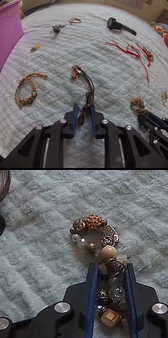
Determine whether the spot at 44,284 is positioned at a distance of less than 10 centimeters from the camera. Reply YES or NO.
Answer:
NO
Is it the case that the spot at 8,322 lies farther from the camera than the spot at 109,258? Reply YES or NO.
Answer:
NO
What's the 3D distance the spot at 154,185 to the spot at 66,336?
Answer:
11.9 centimeters
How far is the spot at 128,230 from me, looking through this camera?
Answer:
12.9 centimeters
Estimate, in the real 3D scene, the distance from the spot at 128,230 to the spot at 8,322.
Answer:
9.3 centimeters
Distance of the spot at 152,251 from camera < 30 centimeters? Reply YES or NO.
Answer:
YES
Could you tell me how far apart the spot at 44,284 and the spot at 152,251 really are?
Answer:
7.5 centimeters
